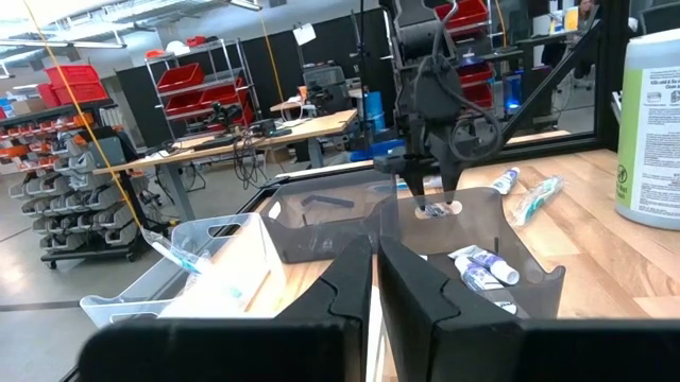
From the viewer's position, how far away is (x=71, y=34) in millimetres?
4673

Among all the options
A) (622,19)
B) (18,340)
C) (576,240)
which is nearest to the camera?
(576,240)

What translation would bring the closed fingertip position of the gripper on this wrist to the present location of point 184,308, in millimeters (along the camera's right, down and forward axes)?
(-157, 87, 207)

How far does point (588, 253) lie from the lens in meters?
0.388

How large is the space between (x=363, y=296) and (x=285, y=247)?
0.440 m

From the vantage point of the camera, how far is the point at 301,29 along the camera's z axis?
4302 millimetres

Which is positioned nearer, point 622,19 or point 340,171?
point 622,19

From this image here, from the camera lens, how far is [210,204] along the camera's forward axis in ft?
11.584

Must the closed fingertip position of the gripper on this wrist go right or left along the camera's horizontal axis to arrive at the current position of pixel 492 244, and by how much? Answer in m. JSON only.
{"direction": "right", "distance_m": 0.172}

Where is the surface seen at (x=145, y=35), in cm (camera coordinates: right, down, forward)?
(-280.1, -224.7, 481.6)

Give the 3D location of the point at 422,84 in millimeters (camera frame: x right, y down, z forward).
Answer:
(99, -137, 428)

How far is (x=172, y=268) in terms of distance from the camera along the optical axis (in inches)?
18.04

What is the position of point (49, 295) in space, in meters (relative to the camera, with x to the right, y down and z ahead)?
(-2.095, 0.724, 2.428)

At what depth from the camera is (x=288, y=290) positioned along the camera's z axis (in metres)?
0.441

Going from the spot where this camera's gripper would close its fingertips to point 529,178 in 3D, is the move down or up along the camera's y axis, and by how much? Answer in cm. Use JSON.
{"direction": "up", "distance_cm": 4.7}

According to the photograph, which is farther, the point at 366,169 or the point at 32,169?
the point at 32,169

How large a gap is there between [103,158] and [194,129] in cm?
258.4

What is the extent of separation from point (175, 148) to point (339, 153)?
4.740ft

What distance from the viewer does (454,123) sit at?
44.3 cm

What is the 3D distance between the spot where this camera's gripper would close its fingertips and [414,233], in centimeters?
34.7

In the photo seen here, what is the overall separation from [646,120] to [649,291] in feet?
0.614

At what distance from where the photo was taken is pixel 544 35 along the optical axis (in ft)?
11.240

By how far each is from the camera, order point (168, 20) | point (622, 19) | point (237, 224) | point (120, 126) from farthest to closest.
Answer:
point (168, 20) > point (120, 126) > point (622, 19) > point (237, 224)

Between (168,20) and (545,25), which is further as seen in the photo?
(168,20)

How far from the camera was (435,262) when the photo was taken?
42.8 centimetres

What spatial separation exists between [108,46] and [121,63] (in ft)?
0.832

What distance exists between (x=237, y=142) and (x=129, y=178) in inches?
44.03
